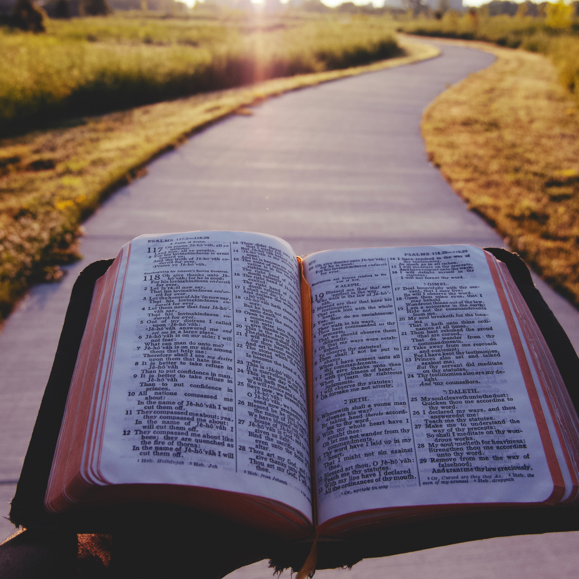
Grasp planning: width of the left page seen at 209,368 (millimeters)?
Something like 120 millimeters.

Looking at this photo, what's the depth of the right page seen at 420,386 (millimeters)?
About 359 millimeters from the camera.

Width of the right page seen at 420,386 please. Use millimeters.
Best guess: 141 millimeters.

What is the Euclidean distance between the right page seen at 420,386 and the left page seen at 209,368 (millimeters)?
Close to 133 millimeters.

